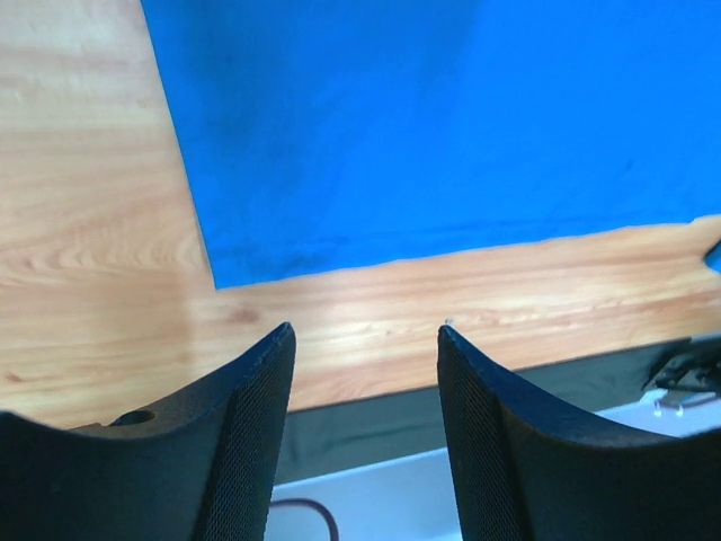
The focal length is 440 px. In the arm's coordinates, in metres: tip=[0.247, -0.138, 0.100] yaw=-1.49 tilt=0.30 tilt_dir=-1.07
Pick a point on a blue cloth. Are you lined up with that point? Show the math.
Blue cloth: pixel (356, 132)
Where the gripper would land: (315, 194)
Offset right in the image ≈ 0.021 m
Offset up in the image ≈ 0.029 m
Image right, in the arm's axes = (cos(yaw), sin(yaw)) = (cos(-1.49), sin(-1.49)) = (0.081, -0.997)
Image up, in the arm's axes = (-sin(yaw), cos(yaw)) = (0.997, 0.081)
Move = offset right × image right + offset up × image up = 0.021 × (0.081, -0.997) + 0.029 × (0.997, 0.081) = (0.031, -0.019) m
Target = tip + move = (0.247, -0.138) + (0.031, -0.019) = (0.278, -0.157) m
Distance to move = √(0.031² + (-0.019)²) = 0.036 m
Lined up (within 0.02 m)? 0.036 ≥ 0.02, so no
